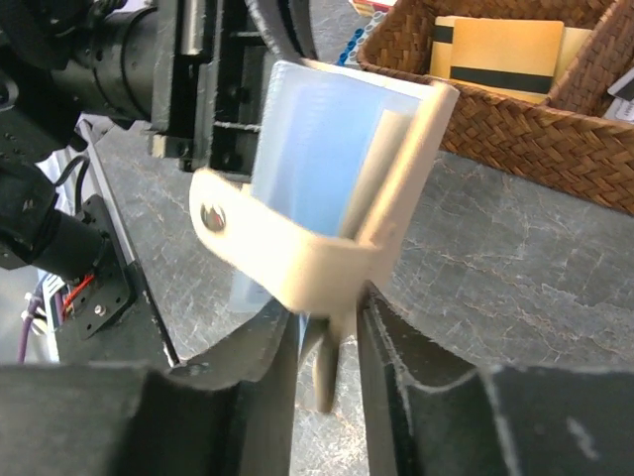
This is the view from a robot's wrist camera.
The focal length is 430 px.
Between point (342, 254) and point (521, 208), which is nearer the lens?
Point (342, 254)
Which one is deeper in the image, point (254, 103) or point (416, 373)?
Point (254, 103)
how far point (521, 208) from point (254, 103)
Around 7.8 in
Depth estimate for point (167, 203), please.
Around 19.0 in
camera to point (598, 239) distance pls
Around 10.1 in
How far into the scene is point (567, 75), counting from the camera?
Around 9.0 in
